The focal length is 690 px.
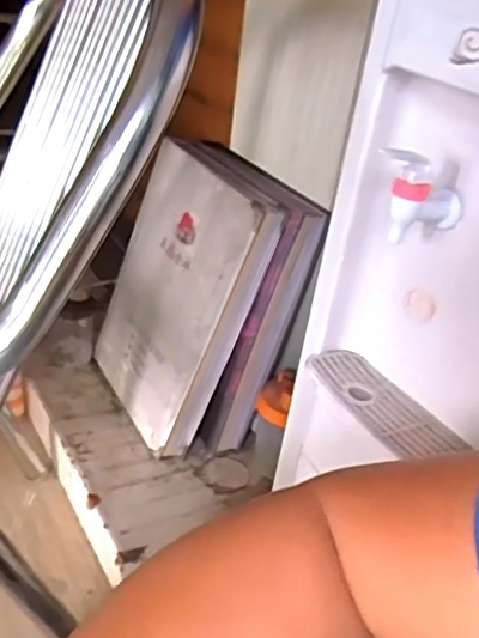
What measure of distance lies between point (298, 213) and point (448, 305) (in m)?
0.40

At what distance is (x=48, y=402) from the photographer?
116.3 cm

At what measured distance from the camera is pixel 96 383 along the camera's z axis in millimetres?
1220

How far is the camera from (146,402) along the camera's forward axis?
1.11 meters

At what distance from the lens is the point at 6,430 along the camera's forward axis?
106.7 cm

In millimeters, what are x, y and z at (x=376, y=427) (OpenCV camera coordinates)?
(111, 90, 575)

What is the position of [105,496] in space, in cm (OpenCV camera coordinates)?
(-19.6, 26.1, 98.6)

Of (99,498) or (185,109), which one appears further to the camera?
(185,109)

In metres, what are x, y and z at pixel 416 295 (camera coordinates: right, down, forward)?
(0.142, -0.018, 0.584)

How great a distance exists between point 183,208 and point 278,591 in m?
0.81

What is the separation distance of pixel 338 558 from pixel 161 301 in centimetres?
80.2

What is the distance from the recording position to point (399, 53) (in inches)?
19.86

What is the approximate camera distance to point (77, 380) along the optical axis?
123.2cm

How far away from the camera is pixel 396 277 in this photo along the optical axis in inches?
23.28

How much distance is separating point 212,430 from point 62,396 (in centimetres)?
28.5

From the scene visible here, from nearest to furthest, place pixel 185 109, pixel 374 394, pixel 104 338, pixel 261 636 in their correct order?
pixel 261 636 < pixel 374 394 < pixel 104 338 < pixel 185 109

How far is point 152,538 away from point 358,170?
1.941 ft

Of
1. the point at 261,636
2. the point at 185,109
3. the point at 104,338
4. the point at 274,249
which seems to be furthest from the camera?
the point at 185,109

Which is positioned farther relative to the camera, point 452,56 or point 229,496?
point 229,496

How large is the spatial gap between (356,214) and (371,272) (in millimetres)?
50

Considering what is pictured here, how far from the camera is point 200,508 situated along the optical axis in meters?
1.01

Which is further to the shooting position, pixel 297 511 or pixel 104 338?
pixel 104 338

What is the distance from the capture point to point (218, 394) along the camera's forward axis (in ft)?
3.47
